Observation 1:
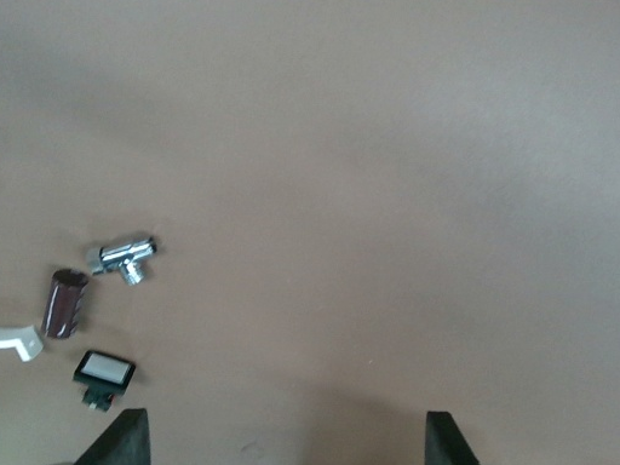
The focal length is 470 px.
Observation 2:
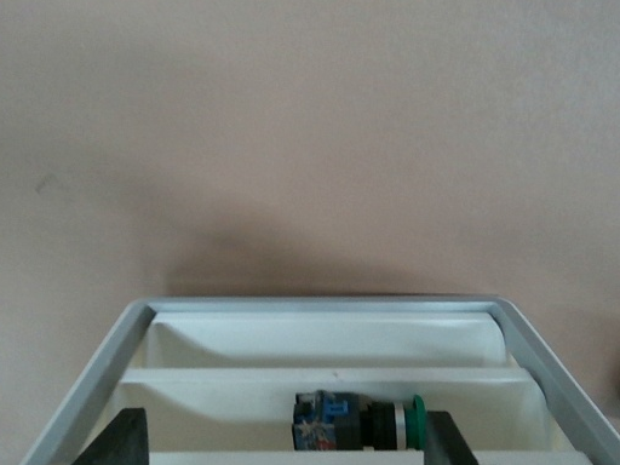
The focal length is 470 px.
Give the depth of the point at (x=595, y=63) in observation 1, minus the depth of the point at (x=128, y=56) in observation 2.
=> 8 cm.
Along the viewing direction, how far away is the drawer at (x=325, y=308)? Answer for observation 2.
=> 34 cm.
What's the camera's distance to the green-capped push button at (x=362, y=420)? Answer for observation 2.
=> 27 cm.
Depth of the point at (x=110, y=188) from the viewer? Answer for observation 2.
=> 34 cm.
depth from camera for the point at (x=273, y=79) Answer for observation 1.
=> 38 cm.
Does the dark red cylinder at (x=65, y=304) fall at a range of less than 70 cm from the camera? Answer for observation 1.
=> Yes.
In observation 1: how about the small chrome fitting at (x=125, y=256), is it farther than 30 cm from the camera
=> Yes.
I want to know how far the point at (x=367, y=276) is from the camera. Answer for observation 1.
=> 45 cm.
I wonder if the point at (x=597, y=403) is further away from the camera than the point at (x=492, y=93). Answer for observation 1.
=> Yes.
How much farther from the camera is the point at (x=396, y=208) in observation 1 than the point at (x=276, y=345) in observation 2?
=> 8 cm.
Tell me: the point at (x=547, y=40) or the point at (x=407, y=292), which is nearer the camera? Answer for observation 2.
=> The point at (x=547, y=40).
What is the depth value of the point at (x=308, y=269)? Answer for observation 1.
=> 44 cm.
